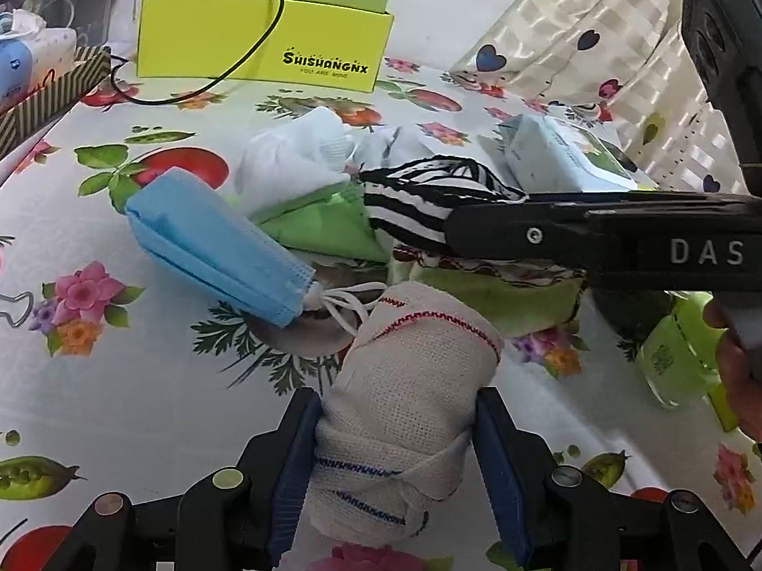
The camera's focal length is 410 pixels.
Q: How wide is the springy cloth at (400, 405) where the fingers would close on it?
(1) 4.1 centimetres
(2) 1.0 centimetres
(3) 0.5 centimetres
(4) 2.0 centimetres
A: (1) 4.1 centimetres
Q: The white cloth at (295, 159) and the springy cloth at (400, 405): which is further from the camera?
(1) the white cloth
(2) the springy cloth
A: (1) the white cloth
